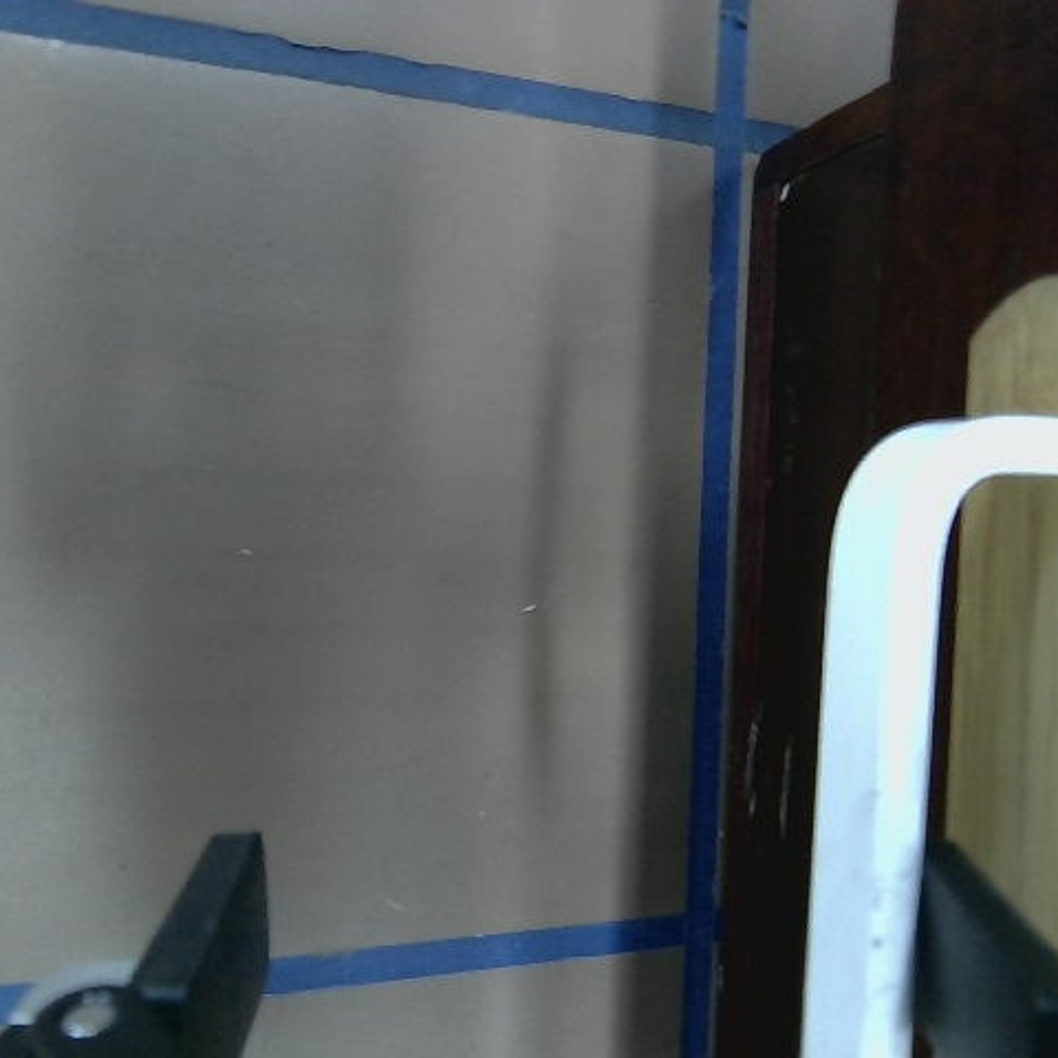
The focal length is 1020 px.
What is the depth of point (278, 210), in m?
0.263
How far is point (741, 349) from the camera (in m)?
0.307
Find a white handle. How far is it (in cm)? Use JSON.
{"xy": [902, 497], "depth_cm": 13.7}
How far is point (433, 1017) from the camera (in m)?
0.282
